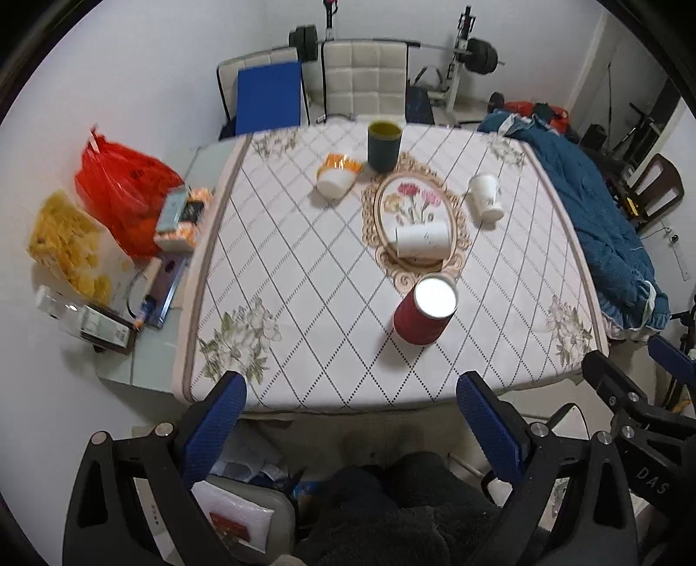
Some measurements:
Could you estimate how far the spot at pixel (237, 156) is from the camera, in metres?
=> 0.608
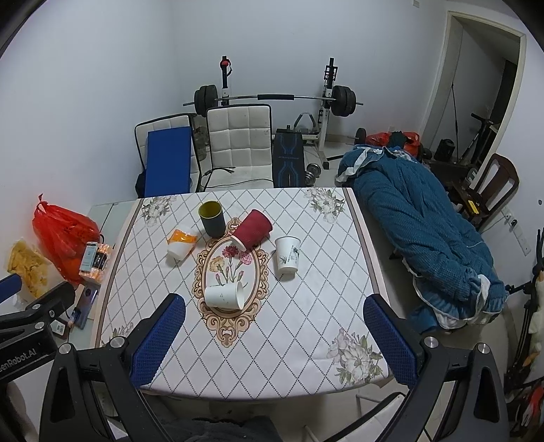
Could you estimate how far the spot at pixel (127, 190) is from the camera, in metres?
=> 1.154
